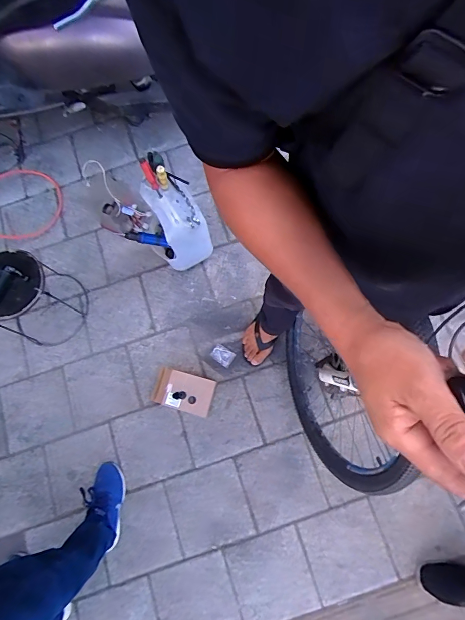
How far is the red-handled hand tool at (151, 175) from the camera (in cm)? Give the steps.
Edges: (140, 158), (160, 197)
True span parallel to the image plane ~ 13.3 cm
Span in pixels = sqrt((160 - 140)**2 + (197 - 158)**2) = 44 px
Focal length ~ 370 px
Distance from the camera = focal length * true span / span in pixels = 370 * 13.3 / 44 = 111.8 cm
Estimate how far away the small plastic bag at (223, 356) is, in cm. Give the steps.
Edges: (213, 349), (232, 362)
True span parallel to the image plane ~ 8.6 cm
Span in pixels = sqrt((232 - 213)**2 + (362 - 349)**2) = 23 px
Distance from the camera = focal length * true span / span in pixels = 370 * 8.6 / 23 = 138.3 cm
